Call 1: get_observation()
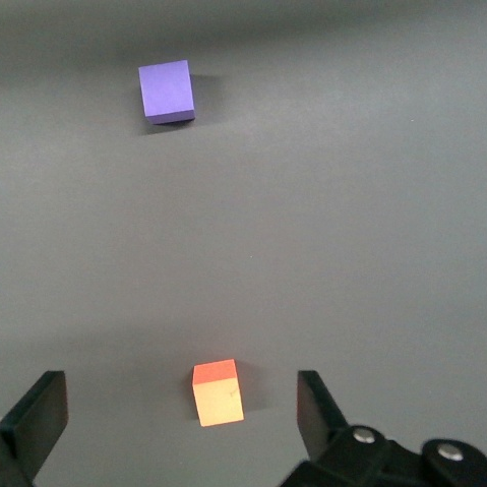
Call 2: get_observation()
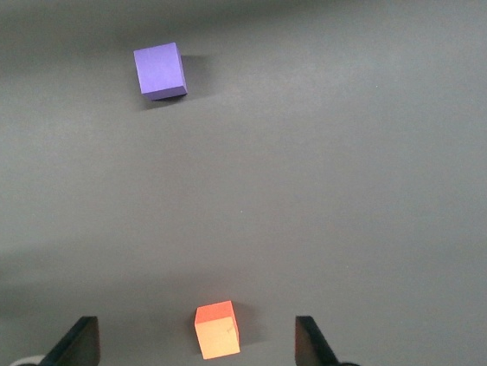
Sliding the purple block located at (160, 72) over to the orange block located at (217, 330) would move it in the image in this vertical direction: down.
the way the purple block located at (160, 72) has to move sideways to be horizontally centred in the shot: right.
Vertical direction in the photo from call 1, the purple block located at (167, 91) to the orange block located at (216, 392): down.
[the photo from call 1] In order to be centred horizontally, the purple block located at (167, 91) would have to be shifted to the right.
